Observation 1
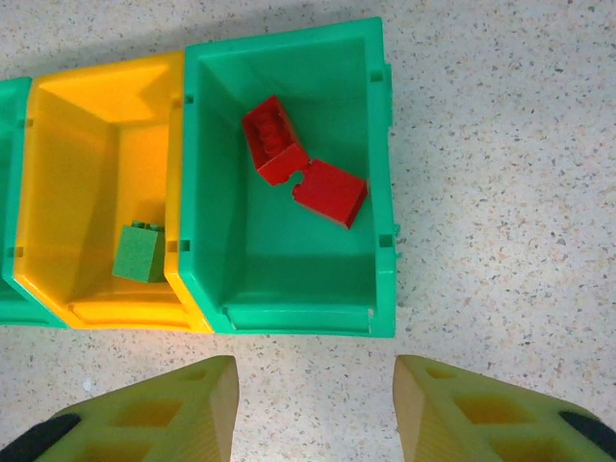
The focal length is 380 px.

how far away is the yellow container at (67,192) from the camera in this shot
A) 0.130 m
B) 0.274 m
B
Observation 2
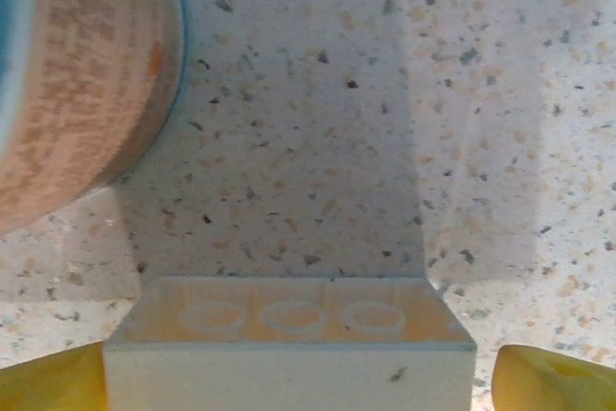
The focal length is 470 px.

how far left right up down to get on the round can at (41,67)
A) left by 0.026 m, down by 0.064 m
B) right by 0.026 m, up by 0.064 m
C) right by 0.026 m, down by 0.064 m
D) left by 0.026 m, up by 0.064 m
D
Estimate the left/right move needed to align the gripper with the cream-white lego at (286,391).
left by 0.004 m
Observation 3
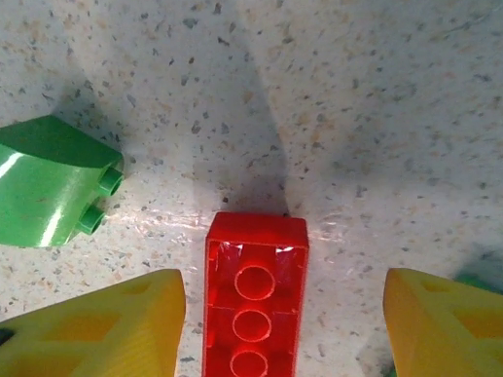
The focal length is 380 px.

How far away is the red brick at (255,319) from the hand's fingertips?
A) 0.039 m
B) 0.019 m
A
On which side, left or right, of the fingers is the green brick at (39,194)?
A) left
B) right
A
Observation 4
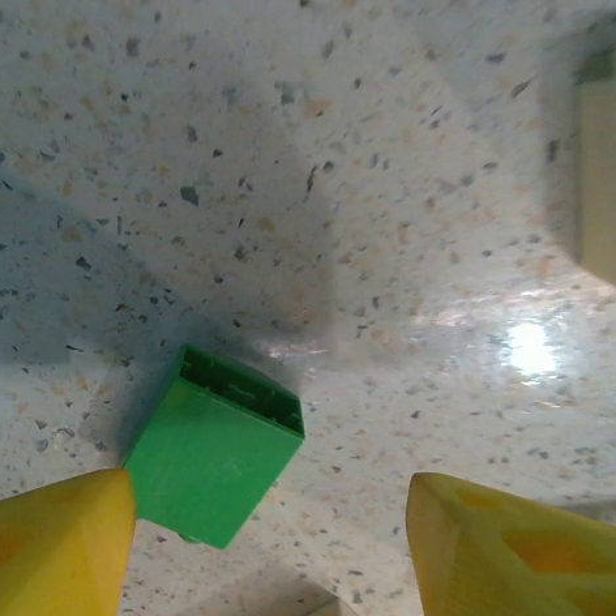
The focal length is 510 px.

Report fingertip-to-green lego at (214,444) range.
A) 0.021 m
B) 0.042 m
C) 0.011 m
A
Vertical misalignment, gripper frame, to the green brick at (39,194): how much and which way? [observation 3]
up by 0.012 m
